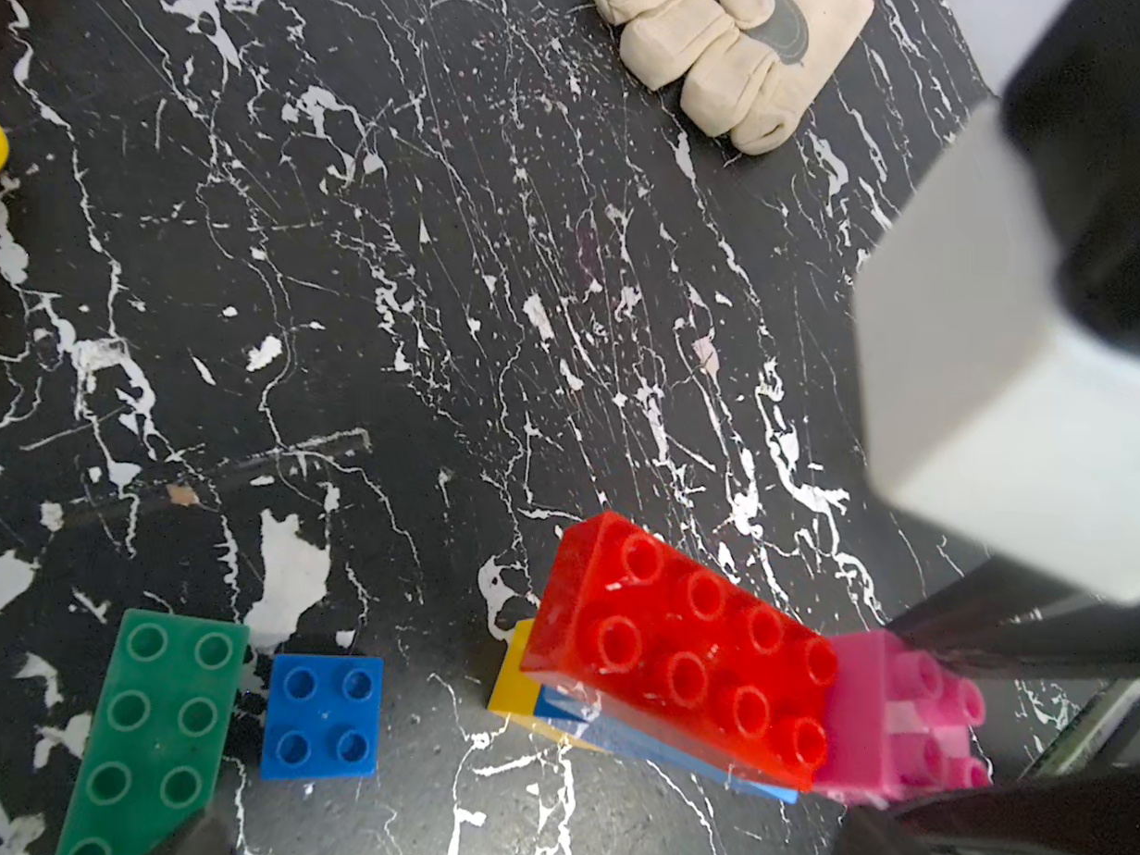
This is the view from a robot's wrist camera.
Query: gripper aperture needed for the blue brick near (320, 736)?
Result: 0.031 m.
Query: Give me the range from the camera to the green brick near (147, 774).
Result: 0.157 m.
